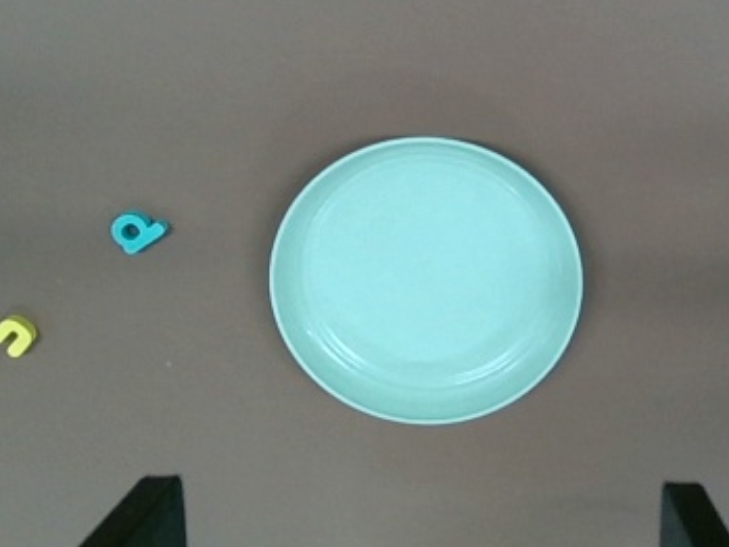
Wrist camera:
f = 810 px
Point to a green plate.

[427, 280]

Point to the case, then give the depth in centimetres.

The camera can't see the case from here.

